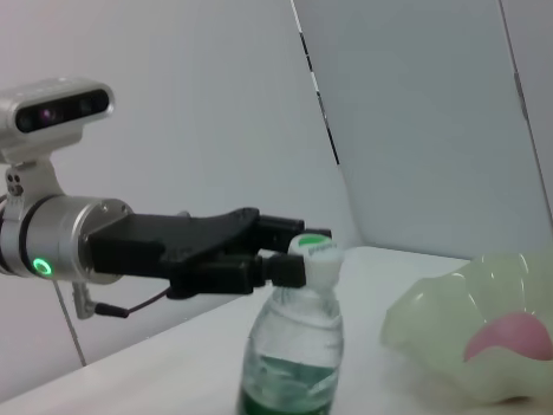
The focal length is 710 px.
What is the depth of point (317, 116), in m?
1.040
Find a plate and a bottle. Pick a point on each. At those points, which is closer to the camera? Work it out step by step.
Plate: pixel (436, 328), depth ≈ 60.7 cm
Bottle: pixel (287, 375), depth ≈ 43.4 cm
Comparison: 43.4 < 60.7
Closer: bottle
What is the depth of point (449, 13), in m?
0.754
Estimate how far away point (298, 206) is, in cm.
102.2
